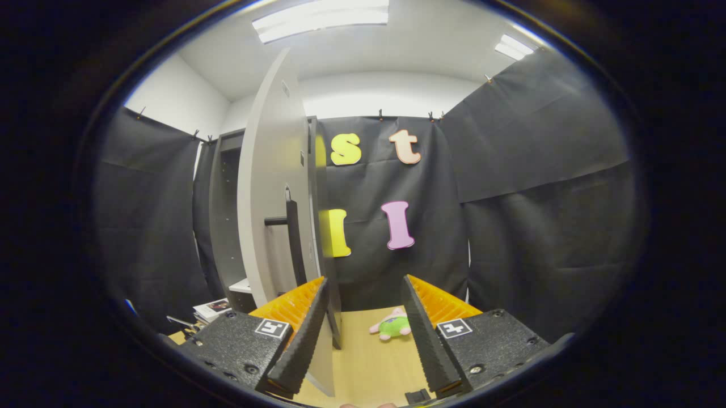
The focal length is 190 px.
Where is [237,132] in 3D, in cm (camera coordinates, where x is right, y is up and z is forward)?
(-46.4, 31.3, 49.1)

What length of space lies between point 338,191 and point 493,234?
0.904 metres

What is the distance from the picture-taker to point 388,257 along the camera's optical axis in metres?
0.976

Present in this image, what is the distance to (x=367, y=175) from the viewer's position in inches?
41.34

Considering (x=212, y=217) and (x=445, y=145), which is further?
(x=445, y=145)

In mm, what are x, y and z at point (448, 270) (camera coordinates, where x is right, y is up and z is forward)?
(507, -423, 960)

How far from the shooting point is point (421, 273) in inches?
38.02

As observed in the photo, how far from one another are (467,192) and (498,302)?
0.769 metres

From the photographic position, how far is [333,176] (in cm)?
102.3

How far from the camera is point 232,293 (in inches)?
17.52

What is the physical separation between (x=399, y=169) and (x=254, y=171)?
3.188 feet

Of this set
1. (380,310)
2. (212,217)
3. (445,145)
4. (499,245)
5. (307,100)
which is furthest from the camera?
(307,100)

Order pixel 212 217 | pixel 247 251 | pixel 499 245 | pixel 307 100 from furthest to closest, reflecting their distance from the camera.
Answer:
pixel 307 100 → pixel 499 245 → pixel 212 217 → pixel 247 251

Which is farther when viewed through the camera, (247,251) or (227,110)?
(227,110)

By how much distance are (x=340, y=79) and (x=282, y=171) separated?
5.976 ft

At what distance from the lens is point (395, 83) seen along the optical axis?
1.365m

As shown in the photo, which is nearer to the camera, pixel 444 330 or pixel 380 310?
pixel 444 330

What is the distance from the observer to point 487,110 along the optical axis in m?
0.676

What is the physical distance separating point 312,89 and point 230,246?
5.542ft

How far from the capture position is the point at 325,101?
1324mm

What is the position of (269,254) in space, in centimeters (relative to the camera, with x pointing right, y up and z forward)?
(-10.3, -5.7, 17.2)

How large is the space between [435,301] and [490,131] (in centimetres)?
100.8

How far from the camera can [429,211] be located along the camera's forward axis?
3.293ft
